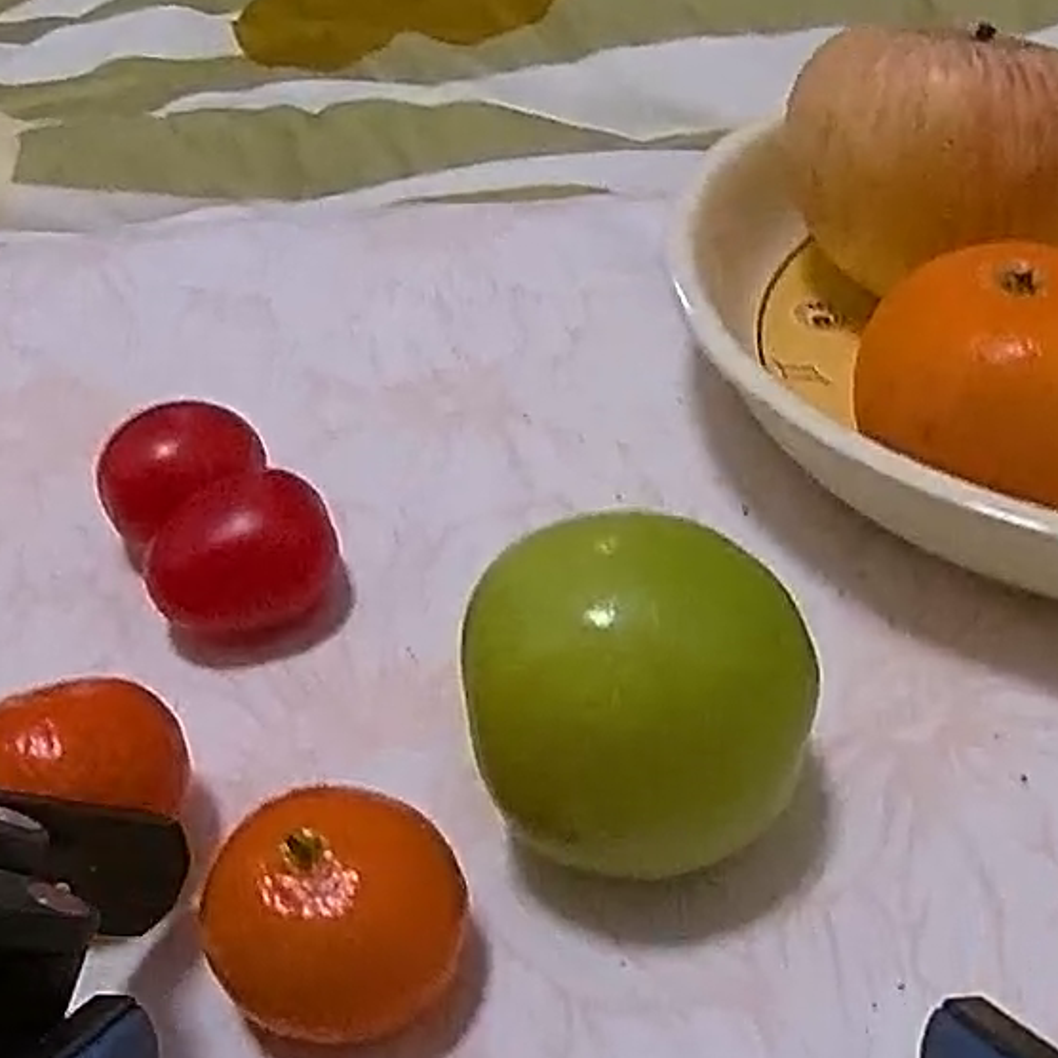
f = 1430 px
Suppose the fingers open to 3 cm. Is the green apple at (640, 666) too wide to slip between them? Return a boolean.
True

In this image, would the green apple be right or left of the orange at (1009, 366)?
Left.

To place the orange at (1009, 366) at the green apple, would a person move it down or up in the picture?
Down.

